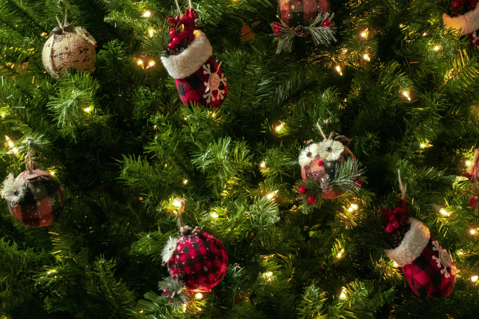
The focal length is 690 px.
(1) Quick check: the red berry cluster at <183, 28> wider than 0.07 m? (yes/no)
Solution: no
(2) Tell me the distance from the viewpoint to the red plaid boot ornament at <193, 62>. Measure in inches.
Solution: 39.0 in
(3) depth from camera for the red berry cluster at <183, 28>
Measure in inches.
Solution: 38.9 in
